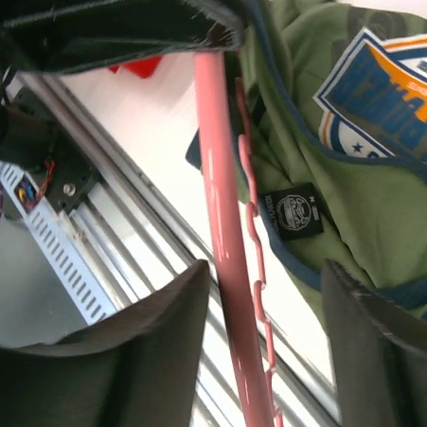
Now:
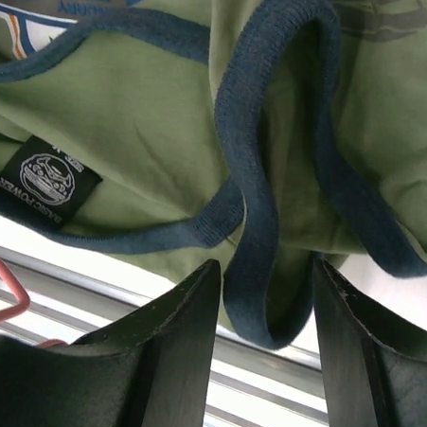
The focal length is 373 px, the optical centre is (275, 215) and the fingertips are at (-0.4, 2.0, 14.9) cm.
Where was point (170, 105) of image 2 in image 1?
[412, 221]
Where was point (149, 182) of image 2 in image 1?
[367, 252]
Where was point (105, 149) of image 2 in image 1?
[355, 220]
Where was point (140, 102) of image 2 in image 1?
[391, 208]
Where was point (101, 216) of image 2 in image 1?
[308, 252]
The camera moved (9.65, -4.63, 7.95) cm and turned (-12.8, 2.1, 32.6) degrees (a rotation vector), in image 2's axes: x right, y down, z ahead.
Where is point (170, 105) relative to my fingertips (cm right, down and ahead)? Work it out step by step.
In image 1: (412, 221)
Lens distortion: small
With the camera's turn undone = (412, 221) rotated by (12.8, -2.1, -32.6) degrees = (360, 67)
Shift in x = 360 - 170 = 190 px
Pixels from centre = 360 - 275 = 85 px
Depth = (focal length * move right - pixels from centre * move ahead) / shift = (373 * 9.65 - 85 * 7.95) / 190 = (3599.45 - 675.75) / 190 = 2923.7 / 190 = 15.4 cm
Right of the camera = (x - centre x) * depth / focal length = (170 - 275) * 15.4 / 373 = -4.3 cm
Down from the camera = (y - centre y) * depth / focal length = (105 - 215) * 15.4 / 373 = -4.5 cm
From the fingertips = (right, down, depth) - fingertips = (-4.3, -4.5, 15.4) - (-0.4, 2.0, 14.9) = (-3.9, -6.5, 0.5) cm
Between the fingers? no
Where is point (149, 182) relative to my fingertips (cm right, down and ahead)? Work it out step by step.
In image 1: (367, 252)
Lens distortion: small
With the camera's turn undone = (367, 252) rotated by (12.8, -2.1, -32.6) degrees = (337, 120)
Shift in x = 337 - 149 = 188 px
Pixels from centre = 337 - 275 = 62 px
Depth = (focal length * move right - pixels from centre * move ahead) / shift = (373 * 9.65 - 62 * 7.95) / 188 = (3599.45 - 492.9) / 188 = 3106.55 / 188 = 16.5 cm
Right of the camera = (x - centre x) * depth / focal length = (149 - 275) * 16.5 / 373 = -5.6 cm
Down from the camera = (y - centre y) * depth / focal length = (182 - 215) * 16.5 / 373 = -1.5 cm
From the fingertips = (right, down, depth) - fingertips = (-5.6, -1.5, 16.5) - (-0.4, 2.0, 14.9) = (-5.2, -3.5, 1.6) cm
Between the fingers? no
